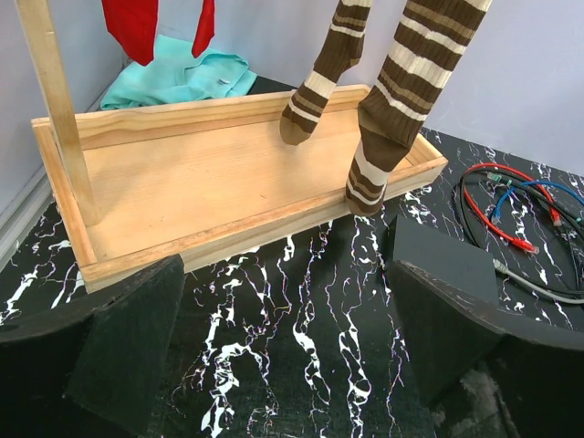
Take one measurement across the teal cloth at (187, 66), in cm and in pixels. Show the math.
True size: about 22.7 cm
Endpoints: (119, 74), (245, 60)
Size in the image = sqrt((245 - 119)^2 + (74 - 60)^2) = 127 px
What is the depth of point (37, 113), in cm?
44.2
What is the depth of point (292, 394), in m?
0.35
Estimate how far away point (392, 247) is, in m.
0.49
